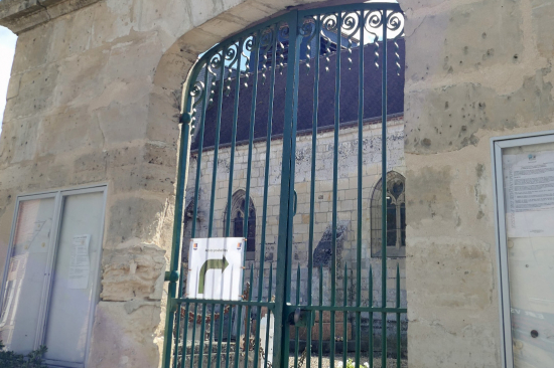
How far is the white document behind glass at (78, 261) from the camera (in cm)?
406.2
